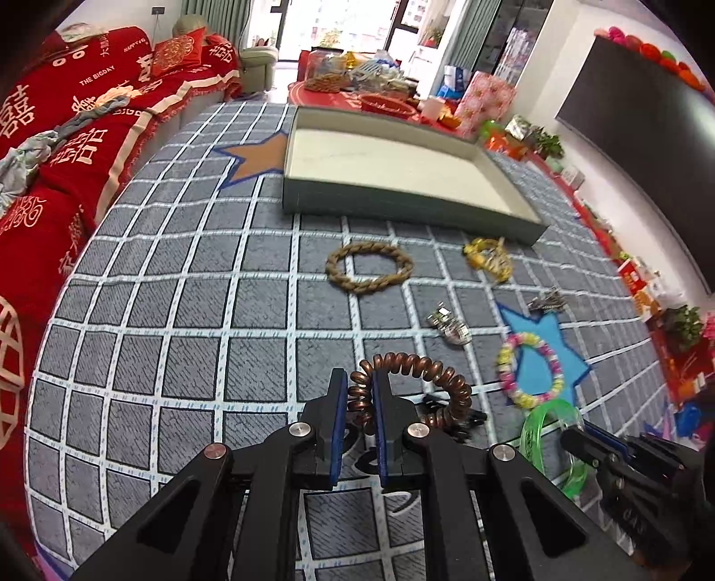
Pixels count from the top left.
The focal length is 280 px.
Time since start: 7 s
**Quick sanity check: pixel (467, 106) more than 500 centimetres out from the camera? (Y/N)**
N

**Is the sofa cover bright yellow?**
No, the sofa cover is red.

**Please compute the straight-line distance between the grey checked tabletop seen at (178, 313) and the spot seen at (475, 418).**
Close to 19.0 centimetres.

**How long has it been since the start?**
It has been 7 seconds since the start.

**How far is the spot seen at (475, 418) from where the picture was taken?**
Roughly 14.2 centimetres from the viewpoint.

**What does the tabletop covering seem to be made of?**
It seems to be made of woven fabric.

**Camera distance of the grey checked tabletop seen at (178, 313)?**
Estimated at 14.3 centimetres.

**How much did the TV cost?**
Can't tell from the photo.

